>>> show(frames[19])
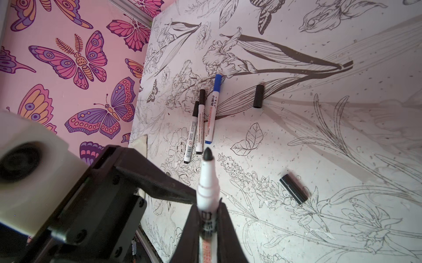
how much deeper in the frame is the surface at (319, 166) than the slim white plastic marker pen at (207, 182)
10.8 cm.
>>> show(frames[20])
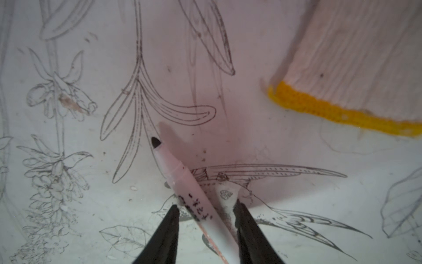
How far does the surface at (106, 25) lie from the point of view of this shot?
7.0 cm.
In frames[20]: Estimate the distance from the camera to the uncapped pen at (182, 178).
8.5 cm.
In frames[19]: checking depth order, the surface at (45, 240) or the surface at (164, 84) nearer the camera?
The surface at (45, 240).
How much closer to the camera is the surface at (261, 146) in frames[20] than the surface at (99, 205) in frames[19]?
3.2 cm.
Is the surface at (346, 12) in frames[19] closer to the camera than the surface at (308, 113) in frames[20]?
No.
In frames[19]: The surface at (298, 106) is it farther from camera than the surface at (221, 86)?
No.
